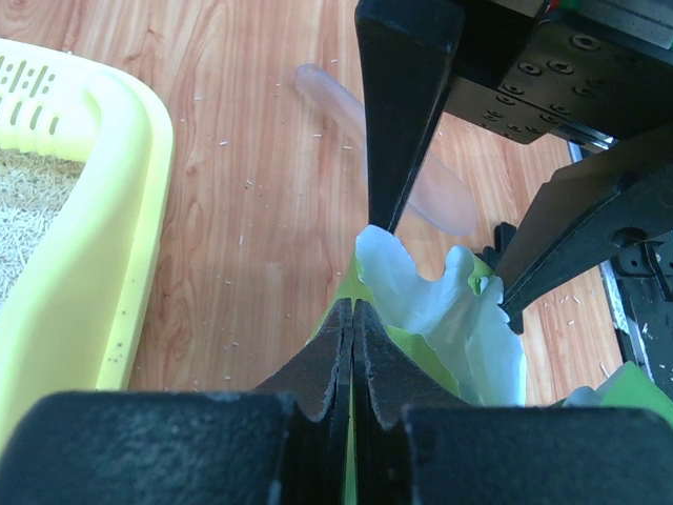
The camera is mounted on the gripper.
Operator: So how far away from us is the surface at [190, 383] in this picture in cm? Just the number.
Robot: 32.2
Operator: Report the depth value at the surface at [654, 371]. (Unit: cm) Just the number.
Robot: 36.8
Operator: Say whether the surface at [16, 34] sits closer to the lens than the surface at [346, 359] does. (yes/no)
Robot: no
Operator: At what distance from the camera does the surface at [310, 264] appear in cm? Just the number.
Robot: 37.2
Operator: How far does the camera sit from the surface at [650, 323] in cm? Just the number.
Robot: 38.6
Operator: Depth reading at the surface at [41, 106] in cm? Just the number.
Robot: 29.3
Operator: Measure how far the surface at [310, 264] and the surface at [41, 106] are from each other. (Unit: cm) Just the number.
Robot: 20.9
